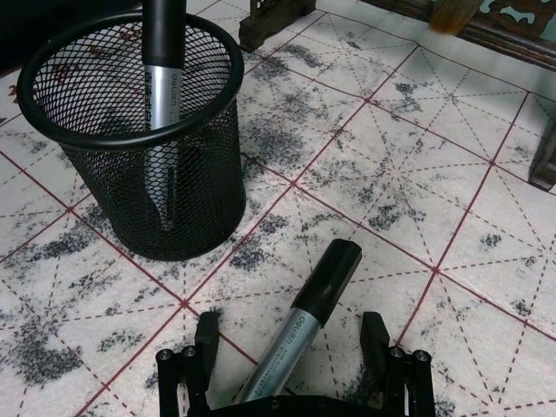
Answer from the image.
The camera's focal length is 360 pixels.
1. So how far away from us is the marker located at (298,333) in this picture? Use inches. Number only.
6.6
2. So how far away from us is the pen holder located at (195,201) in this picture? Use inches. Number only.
6.7
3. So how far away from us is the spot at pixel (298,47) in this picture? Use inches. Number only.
12.7
